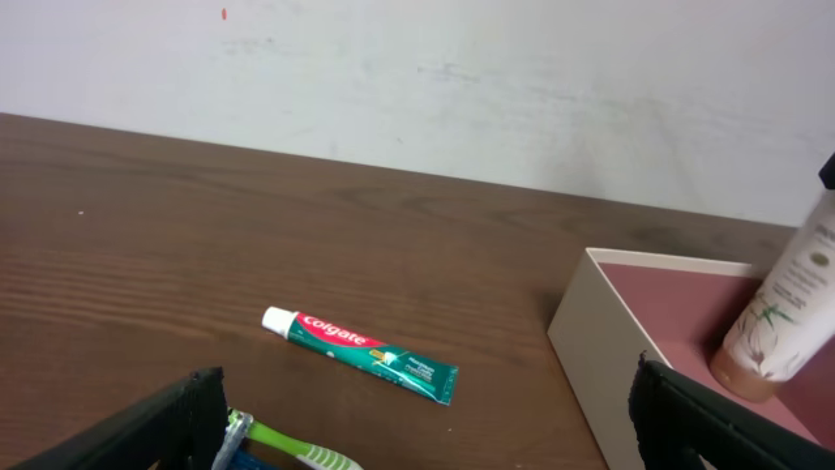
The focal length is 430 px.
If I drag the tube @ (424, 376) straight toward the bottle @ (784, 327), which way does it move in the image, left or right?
right
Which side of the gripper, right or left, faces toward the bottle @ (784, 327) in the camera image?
right
